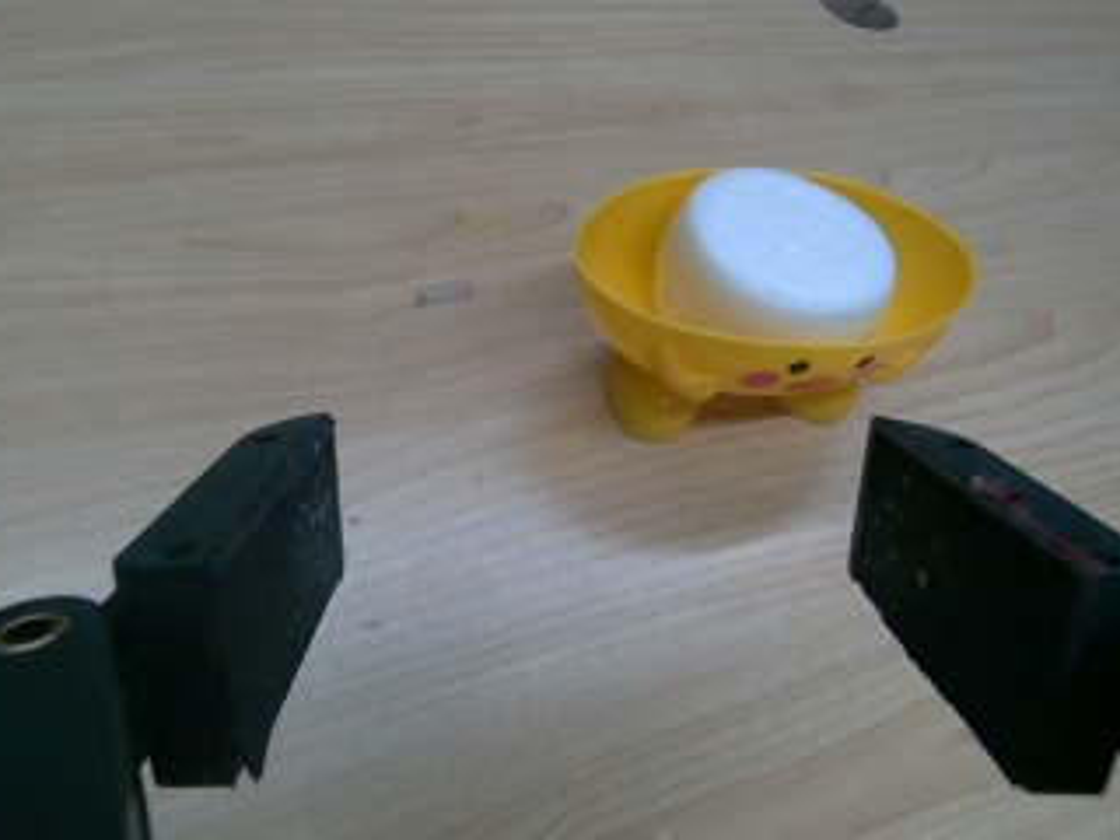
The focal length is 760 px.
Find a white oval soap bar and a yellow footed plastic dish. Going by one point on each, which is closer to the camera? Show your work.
White oval soap bar: at (775, 250), depth ≈ 20.8 cm
Yellow footed plastic dish: at (621, 264), depth ≈ 23.0 cm
Comparison: 20.8 < 23.0
Answer: white oval soap bar
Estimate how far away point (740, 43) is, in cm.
41.2
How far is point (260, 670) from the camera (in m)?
0.074
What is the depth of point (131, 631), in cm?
6.6
